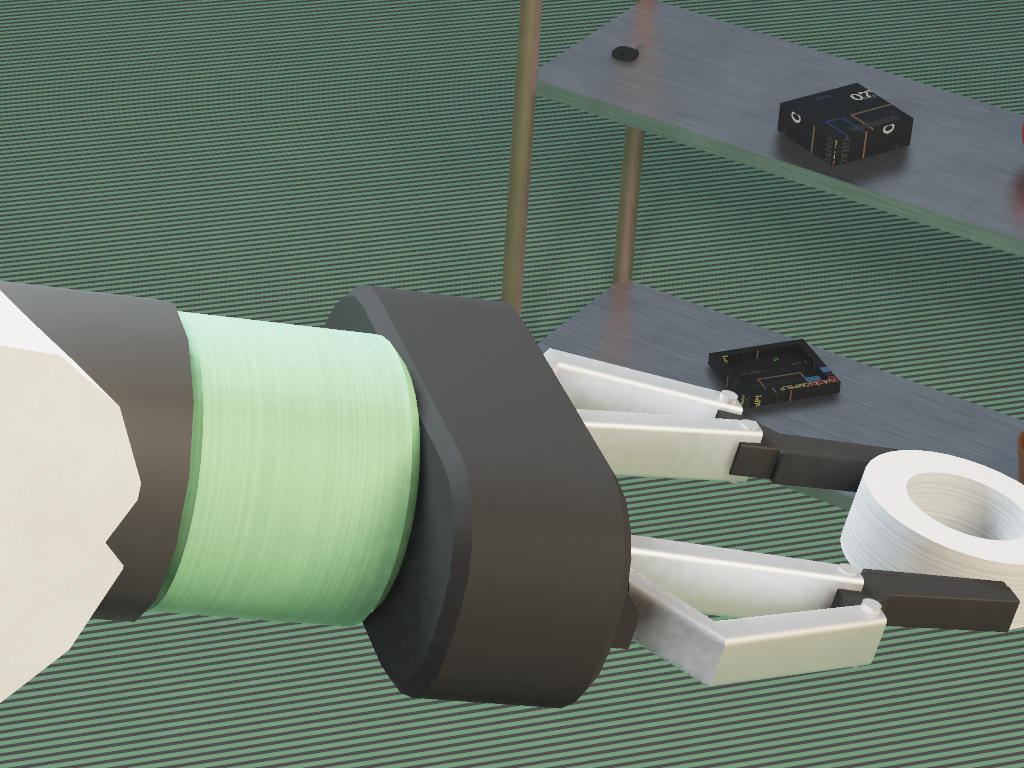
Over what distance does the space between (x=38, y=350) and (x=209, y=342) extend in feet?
0.201

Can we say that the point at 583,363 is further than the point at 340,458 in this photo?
Yes

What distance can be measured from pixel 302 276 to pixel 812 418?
0.525 m

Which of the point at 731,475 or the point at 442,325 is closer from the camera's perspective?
the point at 442,325

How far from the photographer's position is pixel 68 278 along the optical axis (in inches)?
117.82

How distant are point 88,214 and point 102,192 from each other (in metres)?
0.047

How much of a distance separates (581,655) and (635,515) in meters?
2.017

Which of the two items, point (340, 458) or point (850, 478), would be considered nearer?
point (340, 458)

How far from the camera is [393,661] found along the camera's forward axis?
2.308 feet

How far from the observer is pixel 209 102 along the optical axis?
332.1cm

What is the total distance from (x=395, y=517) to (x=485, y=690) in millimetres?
43

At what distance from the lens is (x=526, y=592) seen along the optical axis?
26.81 inches

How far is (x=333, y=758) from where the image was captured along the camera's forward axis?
2402 millimetres

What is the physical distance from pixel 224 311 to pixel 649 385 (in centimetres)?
217.8

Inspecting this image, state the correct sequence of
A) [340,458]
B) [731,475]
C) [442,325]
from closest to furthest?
[340,458] < [442,325] < [731,475]

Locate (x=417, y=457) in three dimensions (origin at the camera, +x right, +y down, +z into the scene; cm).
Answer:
(-2.1, 1.6, 70.0)

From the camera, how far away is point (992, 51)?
11.611 feet

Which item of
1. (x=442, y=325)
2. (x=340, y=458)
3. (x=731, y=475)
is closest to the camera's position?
(x=340, y=458)

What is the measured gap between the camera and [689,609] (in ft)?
2.305

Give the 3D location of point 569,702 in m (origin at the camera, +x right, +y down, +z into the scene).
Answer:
(0.013, 0.071, 0.705)

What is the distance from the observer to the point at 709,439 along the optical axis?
78.7cm

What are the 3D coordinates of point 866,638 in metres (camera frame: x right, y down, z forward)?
(0.081, 0.058, 0.723)

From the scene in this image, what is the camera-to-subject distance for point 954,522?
31.61 inches
